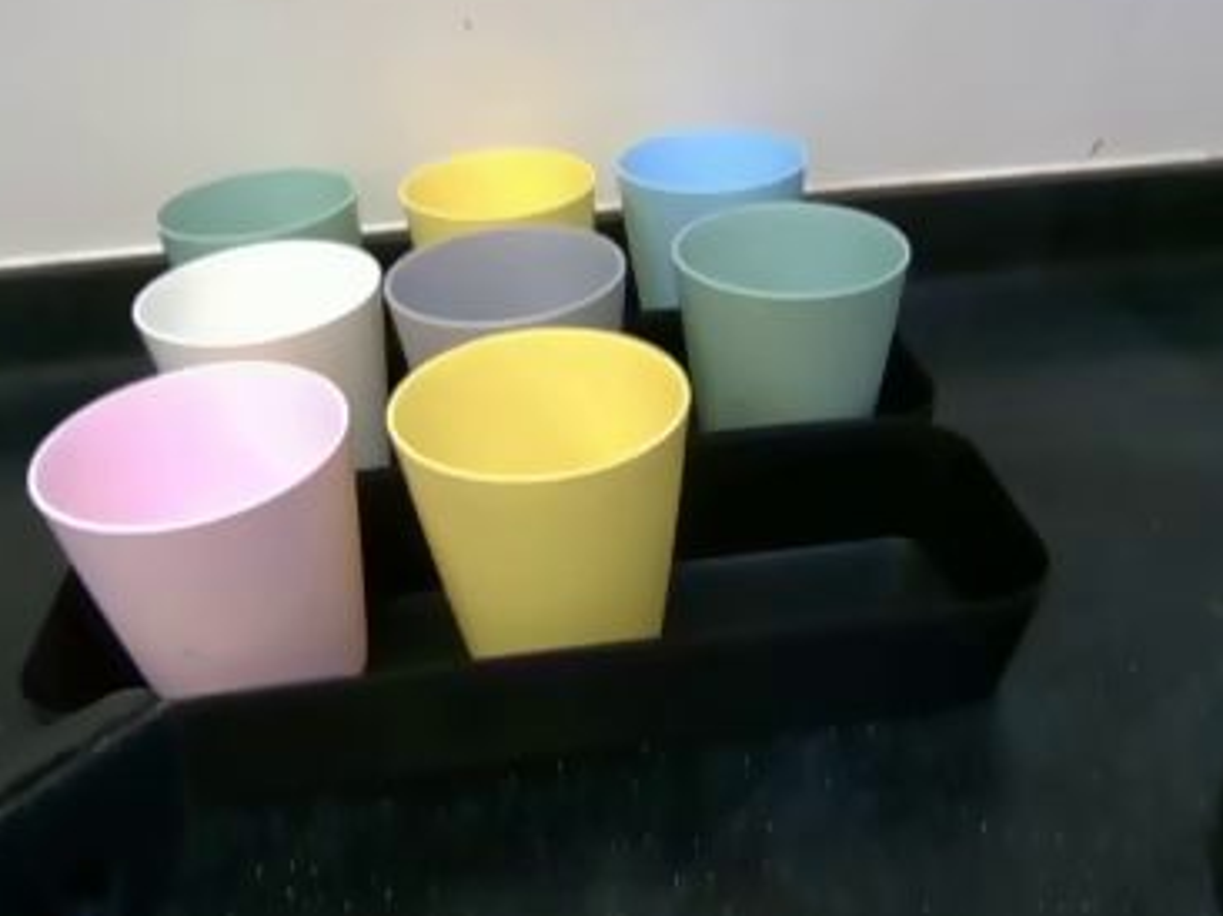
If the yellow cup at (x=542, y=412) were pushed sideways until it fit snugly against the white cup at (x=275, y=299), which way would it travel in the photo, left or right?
left
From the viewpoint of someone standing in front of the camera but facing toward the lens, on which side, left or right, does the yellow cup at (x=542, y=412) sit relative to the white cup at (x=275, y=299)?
left
